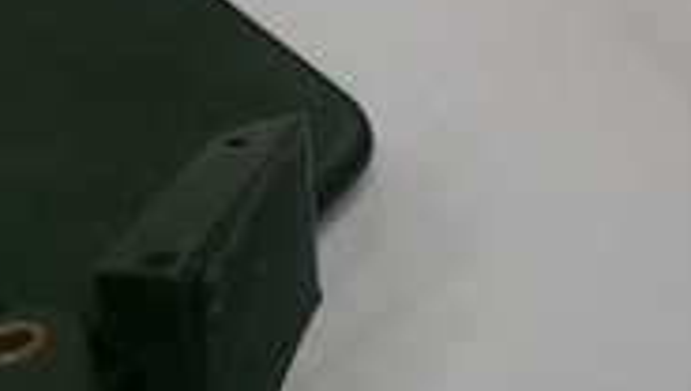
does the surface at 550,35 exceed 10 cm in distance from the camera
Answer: yes
